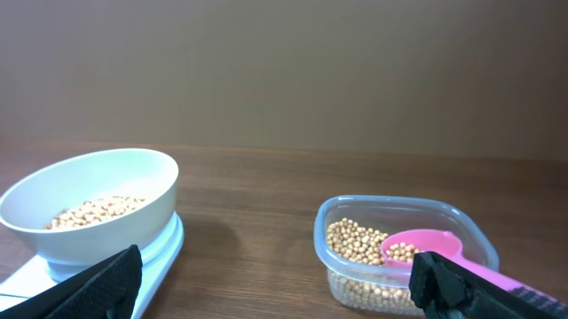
Which is further off, point <275, 132> or the bowl at <115, 230>?
[A] the bowl at <115, 230>
[B] point <275, 132>
B
